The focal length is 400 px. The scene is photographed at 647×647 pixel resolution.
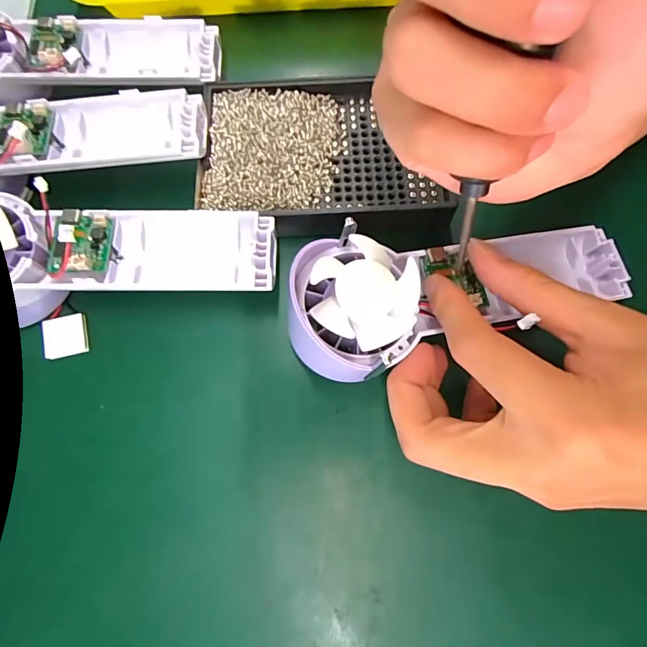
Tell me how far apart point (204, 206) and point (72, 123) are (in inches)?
3.49

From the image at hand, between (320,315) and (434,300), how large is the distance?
0.052m

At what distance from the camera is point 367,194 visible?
226 mm

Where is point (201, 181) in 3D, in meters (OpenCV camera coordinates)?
(-0.066, -0.077, 0.219)

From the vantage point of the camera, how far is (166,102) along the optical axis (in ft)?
0.717

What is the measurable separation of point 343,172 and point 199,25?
0.126 metres

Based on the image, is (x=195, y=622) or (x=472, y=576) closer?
(x=472, y=576)

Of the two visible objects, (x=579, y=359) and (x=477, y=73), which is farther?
(x=579, y=359)

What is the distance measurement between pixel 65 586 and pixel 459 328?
56.3cm

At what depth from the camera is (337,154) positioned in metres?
0.232

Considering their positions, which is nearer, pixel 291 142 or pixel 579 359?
pixel 579 359

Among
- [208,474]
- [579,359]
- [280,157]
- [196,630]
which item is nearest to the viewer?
[579,359]

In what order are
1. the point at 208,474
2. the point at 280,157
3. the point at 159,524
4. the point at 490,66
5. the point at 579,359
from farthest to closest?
the point at 208,474
the point at 159,524
the point at 280,157
the point at 579,359
the point at 490,66

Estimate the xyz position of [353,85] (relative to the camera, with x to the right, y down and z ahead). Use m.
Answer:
(0.018, -0.140, 0.238)

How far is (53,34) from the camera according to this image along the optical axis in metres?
0.236

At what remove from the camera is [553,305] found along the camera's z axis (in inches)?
6.31

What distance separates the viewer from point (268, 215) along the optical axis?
210 millimetres

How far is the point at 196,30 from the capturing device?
0.243 meters

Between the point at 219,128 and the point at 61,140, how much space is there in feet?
0.281

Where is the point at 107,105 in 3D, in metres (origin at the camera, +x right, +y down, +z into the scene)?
(-0.117, -0.118, 0.220)

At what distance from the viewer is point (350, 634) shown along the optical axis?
0.596ft

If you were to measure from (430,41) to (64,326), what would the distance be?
213 millimetres

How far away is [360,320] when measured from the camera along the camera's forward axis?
172mm
